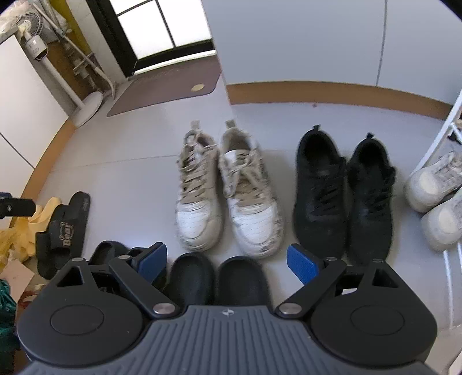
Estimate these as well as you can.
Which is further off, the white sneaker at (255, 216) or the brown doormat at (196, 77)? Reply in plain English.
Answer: From the camera's viewpoint, the farther of the white sneaker at (255, 216) and the brown doormat at (196, 77) is the brown doormat.
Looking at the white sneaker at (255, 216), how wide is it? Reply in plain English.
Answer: In reality, the white sneaker at (255, 216) is 3.7 inches wide.
